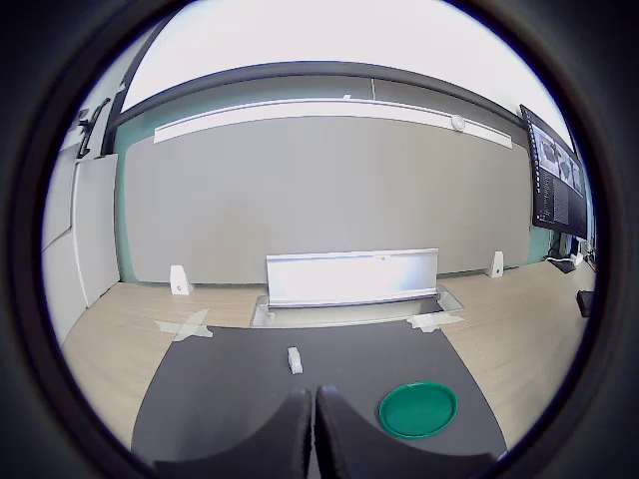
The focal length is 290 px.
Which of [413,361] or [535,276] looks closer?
[413,361]

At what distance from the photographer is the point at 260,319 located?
0.428 m

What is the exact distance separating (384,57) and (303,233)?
0.391 metres

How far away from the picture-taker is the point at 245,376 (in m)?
0.283

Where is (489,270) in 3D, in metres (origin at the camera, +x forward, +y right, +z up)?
(0.535, 0.387, -0.055)

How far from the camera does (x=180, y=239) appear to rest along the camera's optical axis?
1.536 feet

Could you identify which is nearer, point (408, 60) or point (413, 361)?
point (413, 361)

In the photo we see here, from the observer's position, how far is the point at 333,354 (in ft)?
1.089

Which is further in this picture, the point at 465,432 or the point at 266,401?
the point at 266,401

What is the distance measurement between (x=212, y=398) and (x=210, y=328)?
15.8 cm

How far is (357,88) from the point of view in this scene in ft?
1.487

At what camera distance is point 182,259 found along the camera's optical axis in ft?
1.573

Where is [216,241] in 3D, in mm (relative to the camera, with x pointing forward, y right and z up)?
(476, -189, 10)

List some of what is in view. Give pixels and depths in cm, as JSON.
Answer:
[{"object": "green lid", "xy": [418, 408], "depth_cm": 21.7}, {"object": "tiny white terminal", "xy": [295, 360], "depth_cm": 29.6}]

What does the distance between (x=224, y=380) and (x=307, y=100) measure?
44.3cm

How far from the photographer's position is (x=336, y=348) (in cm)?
34.4

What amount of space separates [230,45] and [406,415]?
65.6 cm

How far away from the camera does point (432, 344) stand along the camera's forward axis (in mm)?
331
